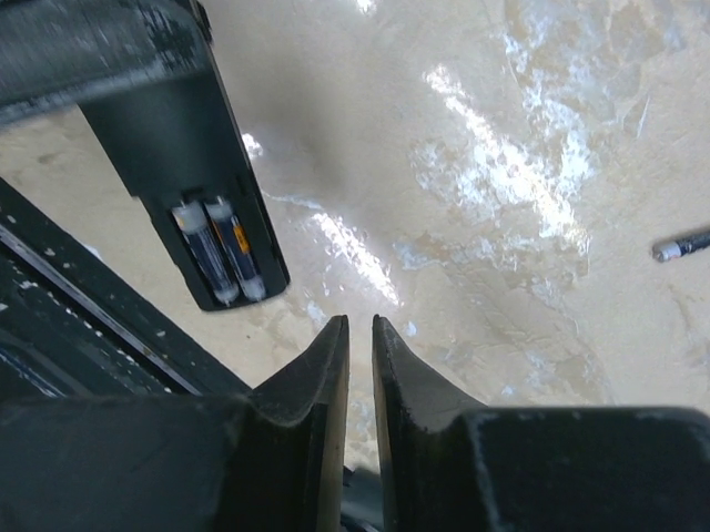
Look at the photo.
Find the distance between the surface at (46, 350) and the camera. Tell me briefly. Roughly 28.9 cm.
Does the surface at (446, 362) lie beyond 40 cm of the camera? Yes or no? No
Depth-wise, the surface at (679, 241) or the surface at (80, 68): which comes first? Tell me briefly. The surface at (80, 68).
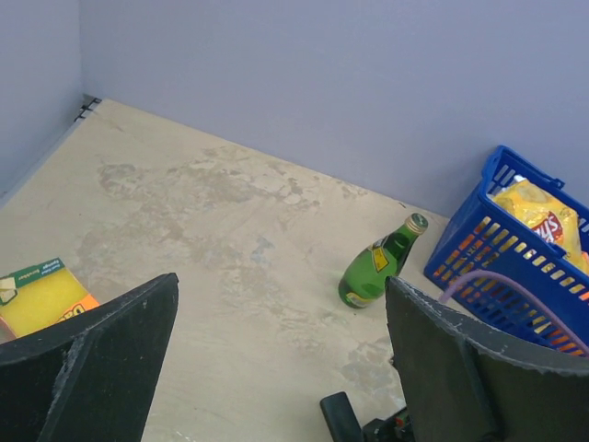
Find the distance between the surface at (66, 143) and the camera. Tell me briefly. Roughly 57.2 cm.
Does the surface at (473, 115) lie beyond 34 cm of the camera? Yes or no? Yes
Depth-wise, the surface at (515, 414) or the surface at (216, 268): which comes first? Tell me briefly. The surface at (515, 414).
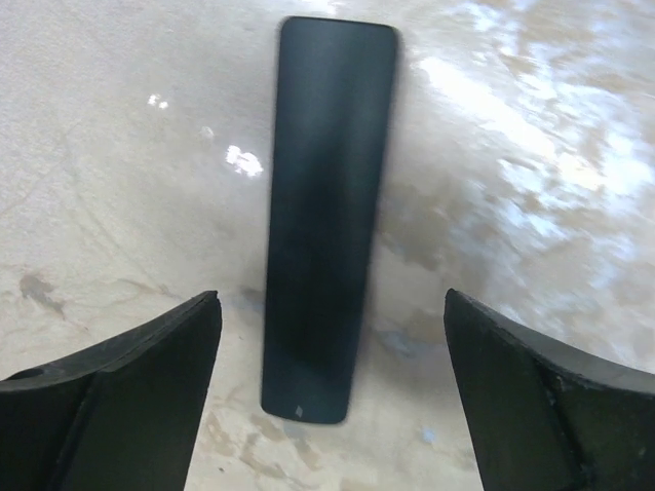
Find the distance between the surface at (346, 302) and the camera. Tell me briefly. Roughly 15.5 cm.
Does the surface at (289, 258) lie beyond 10 cm of the camera? Yes or no? Yes
Depth-wise, the surface at (138, 164) or the surface at (311, 109): which comes first? Tell me briefly. The surface at (311, 109).
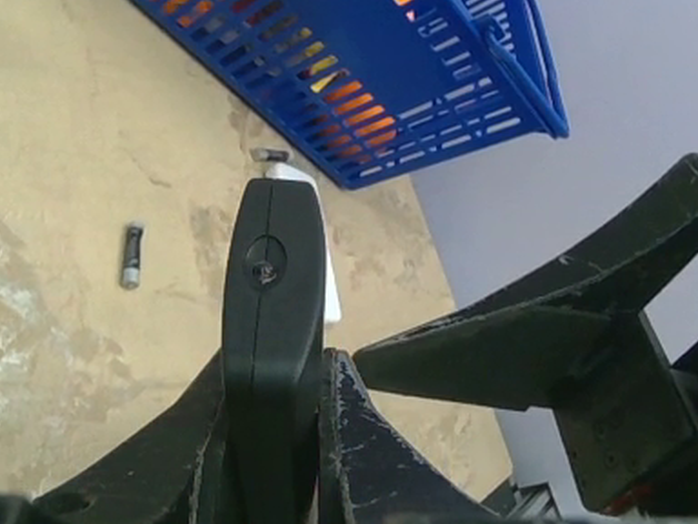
Find the distance between the surface at (562, 128) and the camera. Tell me briefly. Roughly 56.9 cm.
Does the surface at (286, 124) lie beyond 100 cm of the camera? Yes or no? No
Depth-wise, the surface at (668, 259) or the surface at (395, 466): which comes first? Tell me briefly. The surface at (395, 466).
